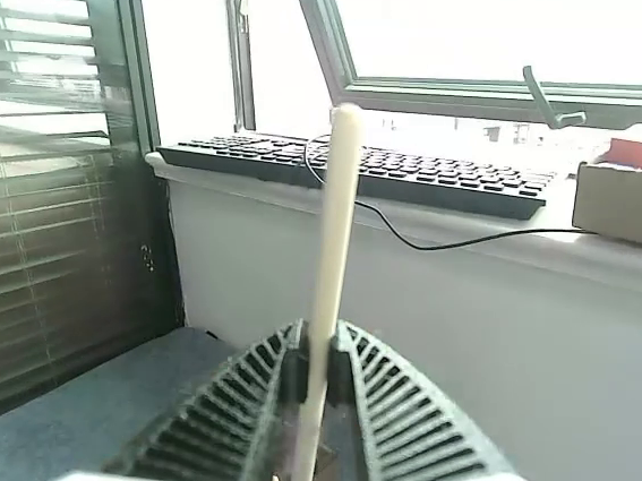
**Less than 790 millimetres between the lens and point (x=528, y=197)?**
Yes

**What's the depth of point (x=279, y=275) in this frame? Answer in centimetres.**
63 centimetres from the camera.

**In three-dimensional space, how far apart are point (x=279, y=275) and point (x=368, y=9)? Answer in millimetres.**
About 460 millimetres, straight-line.

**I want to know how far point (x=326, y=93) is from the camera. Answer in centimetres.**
Point (x=326, y=93) sits about 92 centimetres away.

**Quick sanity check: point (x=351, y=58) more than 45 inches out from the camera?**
No

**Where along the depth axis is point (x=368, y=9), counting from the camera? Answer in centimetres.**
It's about 80 centimetres away.

